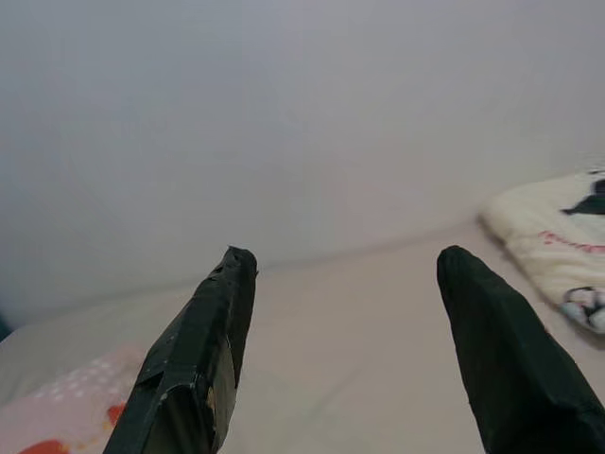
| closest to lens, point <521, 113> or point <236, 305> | point <236, 305> |
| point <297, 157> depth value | 84.1 centimetres |
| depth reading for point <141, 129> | 81.7 centimetres |
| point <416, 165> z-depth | 85.2 centimetres |
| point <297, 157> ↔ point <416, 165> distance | 26.4 centimetres |
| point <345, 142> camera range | 83.0 centimetres |
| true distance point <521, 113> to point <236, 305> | 91.2 centimetres |
